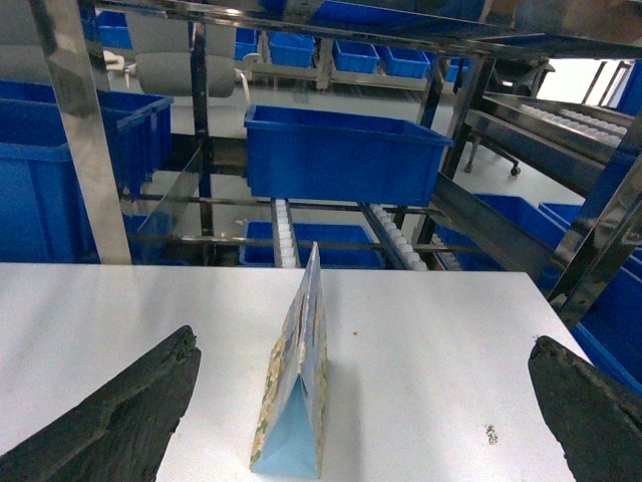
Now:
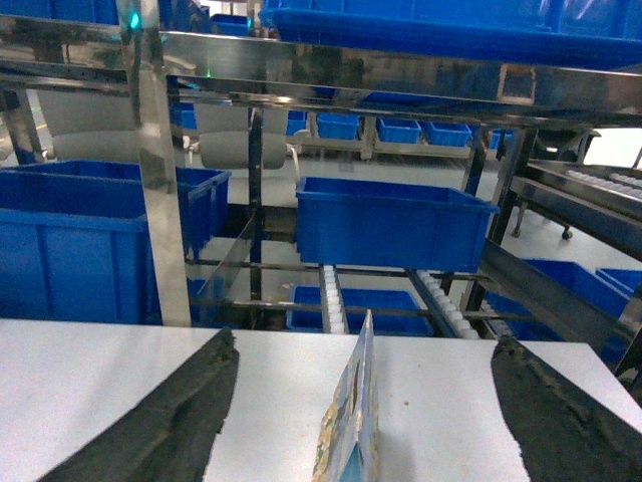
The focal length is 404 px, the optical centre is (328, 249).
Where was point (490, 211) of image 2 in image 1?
[443, 144]
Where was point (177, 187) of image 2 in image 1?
[101, 112]
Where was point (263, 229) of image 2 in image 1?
[212, 162]
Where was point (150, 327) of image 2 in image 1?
[85, 266]
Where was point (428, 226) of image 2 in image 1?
[382, 159]
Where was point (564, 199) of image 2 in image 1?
[516, 133]
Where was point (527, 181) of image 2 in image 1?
[481, 114]
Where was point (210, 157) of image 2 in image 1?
[149, 81]
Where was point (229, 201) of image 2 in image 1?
[172, 131]
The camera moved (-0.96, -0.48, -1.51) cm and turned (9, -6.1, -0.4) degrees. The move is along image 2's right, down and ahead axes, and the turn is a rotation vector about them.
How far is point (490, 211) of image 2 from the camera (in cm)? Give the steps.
Same point in image 1: (443, 144)
Lens distortion: small
With the camera's turn undone = (443, 144) rotated by (-9, 6.1, 0.4) degrees = (488, 208)
Disparity in y = 208 − 211 = -3 px, too small to triangulate
Depth by eye ≈ 90.7 cm
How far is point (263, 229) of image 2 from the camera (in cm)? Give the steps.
Same point in image 1: (212, 162)
Lens distortion: small
With the camera's turn undone = (212, 162) rotated by (-9, 6.1, 0.4) degrees = (260, 227)
Disparity in x = 260 − 263 = -3 px, too small to triangulate
Depth by eye ≈ 118.8 cm
